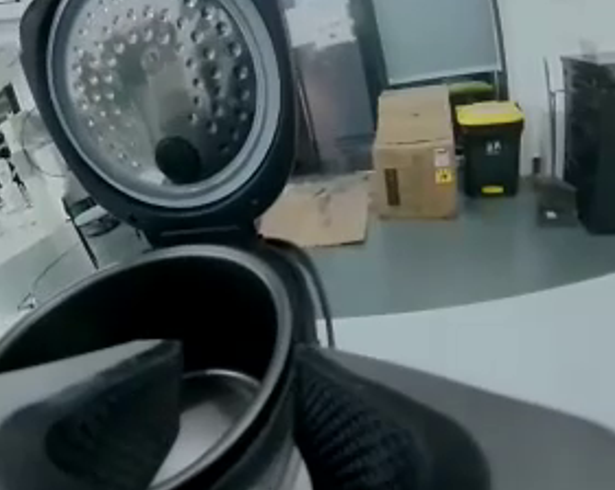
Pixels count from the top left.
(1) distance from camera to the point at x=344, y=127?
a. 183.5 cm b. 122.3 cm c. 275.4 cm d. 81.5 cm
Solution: c
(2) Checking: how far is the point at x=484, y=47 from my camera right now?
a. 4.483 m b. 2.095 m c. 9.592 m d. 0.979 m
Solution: b
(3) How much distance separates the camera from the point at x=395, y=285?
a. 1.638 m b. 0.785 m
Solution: a
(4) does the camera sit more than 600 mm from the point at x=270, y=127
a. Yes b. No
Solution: b
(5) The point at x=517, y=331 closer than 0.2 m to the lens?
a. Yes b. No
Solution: b
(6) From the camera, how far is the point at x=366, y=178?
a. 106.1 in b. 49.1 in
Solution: a
